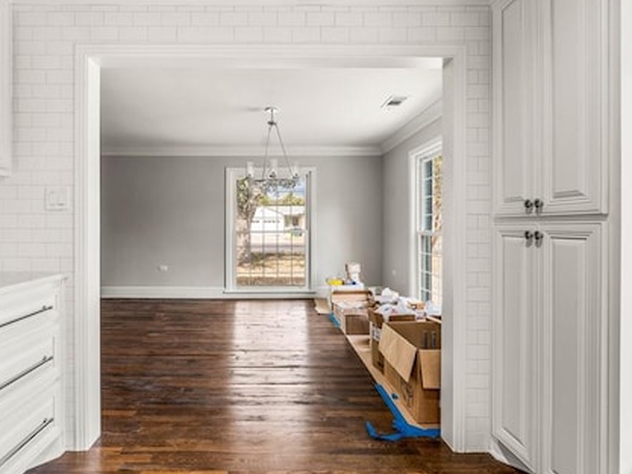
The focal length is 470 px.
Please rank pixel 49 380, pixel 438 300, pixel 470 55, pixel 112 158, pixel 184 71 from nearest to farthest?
pixel 49 380
pixel 470 55
pixel 184 71
pixel 438 300
pixel 112 158

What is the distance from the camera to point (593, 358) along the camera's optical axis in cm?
174

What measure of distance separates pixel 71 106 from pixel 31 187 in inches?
17.9

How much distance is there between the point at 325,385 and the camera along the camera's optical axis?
3413 mm

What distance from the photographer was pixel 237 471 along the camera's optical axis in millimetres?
2161

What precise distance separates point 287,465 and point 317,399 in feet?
2.99

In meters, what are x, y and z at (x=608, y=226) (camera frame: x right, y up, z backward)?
(0.95, 0.04, -1.66)

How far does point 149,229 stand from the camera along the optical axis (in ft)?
25.3

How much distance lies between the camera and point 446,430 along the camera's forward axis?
2.56 metres

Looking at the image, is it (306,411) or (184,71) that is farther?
(184,71)

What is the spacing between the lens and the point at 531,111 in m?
2.10

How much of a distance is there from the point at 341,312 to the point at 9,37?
4049 millimetres

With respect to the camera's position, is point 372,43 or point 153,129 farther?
point 153,129

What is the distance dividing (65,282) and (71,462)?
0.86 metres

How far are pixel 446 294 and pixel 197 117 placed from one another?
4.15 m

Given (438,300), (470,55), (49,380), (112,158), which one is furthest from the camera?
(112,158)

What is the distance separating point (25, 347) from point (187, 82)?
3076mm

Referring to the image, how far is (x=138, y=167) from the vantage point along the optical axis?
766 cm

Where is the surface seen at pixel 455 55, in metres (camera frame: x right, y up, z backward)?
(0.70, 0.92, -2.47)

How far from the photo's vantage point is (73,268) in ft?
7.48

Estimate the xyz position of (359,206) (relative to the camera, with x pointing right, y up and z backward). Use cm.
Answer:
(70, 51, -804)

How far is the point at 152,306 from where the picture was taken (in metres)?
6.77
